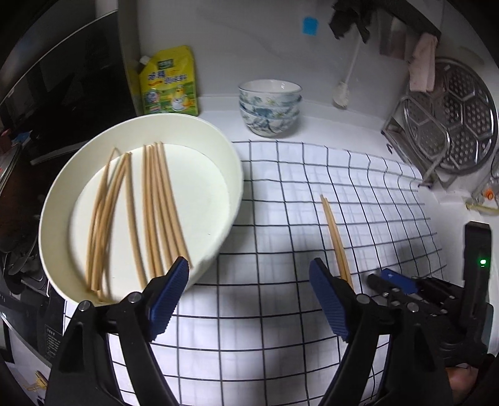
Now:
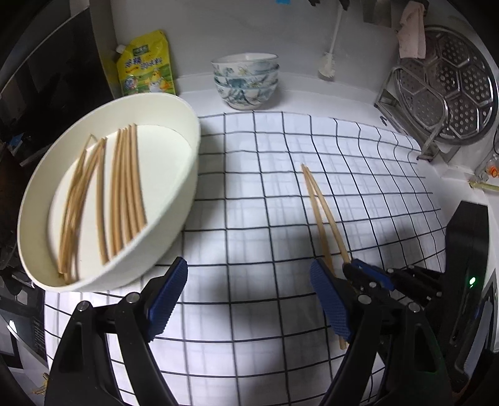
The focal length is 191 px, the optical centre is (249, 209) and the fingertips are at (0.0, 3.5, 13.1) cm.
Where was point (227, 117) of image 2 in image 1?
[252, 144]
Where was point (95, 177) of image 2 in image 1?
[123, 192]
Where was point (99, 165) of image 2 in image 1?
[127, 179]
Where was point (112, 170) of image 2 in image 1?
[142, 187]
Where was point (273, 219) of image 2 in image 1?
[297, 245]
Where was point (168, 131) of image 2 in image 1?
[196, 153]
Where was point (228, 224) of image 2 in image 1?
[258, 248]
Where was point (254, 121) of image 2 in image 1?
[277, 150]
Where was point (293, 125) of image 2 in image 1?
[311, 156]
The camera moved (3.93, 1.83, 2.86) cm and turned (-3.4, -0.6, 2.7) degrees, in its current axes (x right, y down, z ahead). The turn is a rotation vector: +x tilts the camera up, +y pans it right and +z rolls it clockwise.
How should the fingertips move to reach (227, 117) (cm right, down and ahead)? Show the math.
In image 1: (252, 144)
Lens distortion: too large to triangulate
Depth ≈ 28.3 cm
Right of the camera ≈ -3.5 cm
Down from the camera ≈ -14.9 cm
Offset = (right, down, depth) − fingertips = (-3.5, -14.9, 28.3) − (0.0, 3.5, 13.1) = (-3.5, -18.4, 15.2) cm
Would closing now pinch that exact spot? no
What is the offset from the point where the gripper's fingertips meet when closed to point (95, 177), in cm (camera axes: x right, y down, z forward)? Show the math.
In image 1: (123, 192)
Lens distortion: too large to triangulate
Depth ≈ 20.9 cm
Right of the camera ≈ -22.5 cm
Down from the camera ≈ -4.6 cm
Offset = (right, down, depth) − fingertips = (-22.5, -4.6, 20.9) − (0.0, 3.5, 13.1) = (-22.5, -8.1, 7.8) cm
Would closing now pinch that exact spot? no
